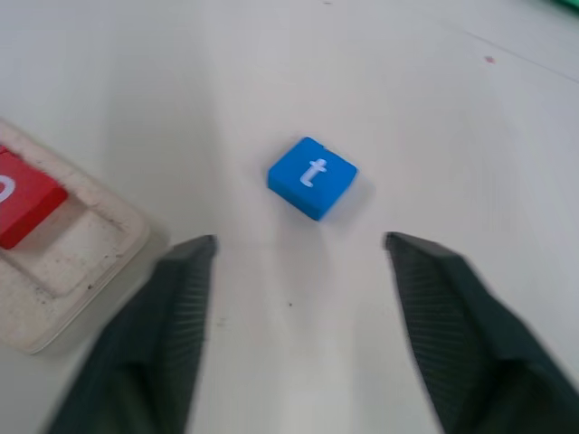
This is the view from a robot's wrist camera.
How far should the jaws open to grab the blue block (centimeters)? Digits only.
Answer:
3.2
